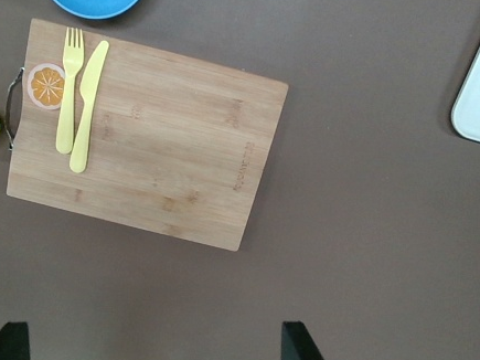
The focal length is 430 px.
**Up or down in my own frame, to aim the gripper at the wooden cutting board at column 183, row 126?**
It's up in the gripper's frame.

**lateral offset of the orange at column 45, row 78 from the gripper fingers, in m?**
That's 0.164 meters to the left.

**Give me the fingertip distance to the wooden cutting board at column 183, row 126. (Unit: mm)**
About 407 millimeters.

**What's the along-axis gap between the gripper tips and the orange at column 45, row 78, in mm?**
I'd say 388 millimeters.

